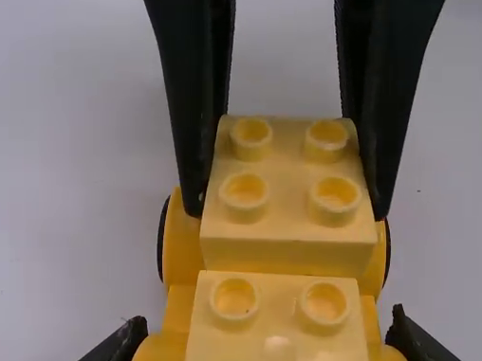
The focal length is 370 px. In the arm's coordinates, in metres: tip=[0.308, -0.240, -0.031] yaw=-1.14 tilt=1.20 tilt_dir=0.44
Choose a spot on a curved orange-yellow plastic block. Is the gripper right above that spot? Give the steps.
Curved orange-yellow plastic block: at (182, 259)
Going straight down, the gripper lands at: (261, 339)
Offset right in the picture ≈ -0.019 m
Offset up in the picture ≈ 0.013 m
Picture right, in the arm's axes = (cos(yaw), sin(yaw)) = (cos(-1.14), sin(-1.14)) = (0.418, -0.909)
Picture up, in the arm's axes = (-sin(yaw), cos(yaw)) = (0.909, 0.418)
Move = offset right * picture right + offset up * picture up = -0.019 * (0.418, -0.909) + 0.013 * (0.909, 0.418) = (0.004, 0.023) m
Goal = tip + move = (0.308, -0.240) + (0.004, 0.023) = (0.312, -0.217) m
Length of the move = sqrt(0.004^2 + 0.023^2) = 0.023 m
Lined up (within 0.02 m)? 0.023 >= 0.02, so no
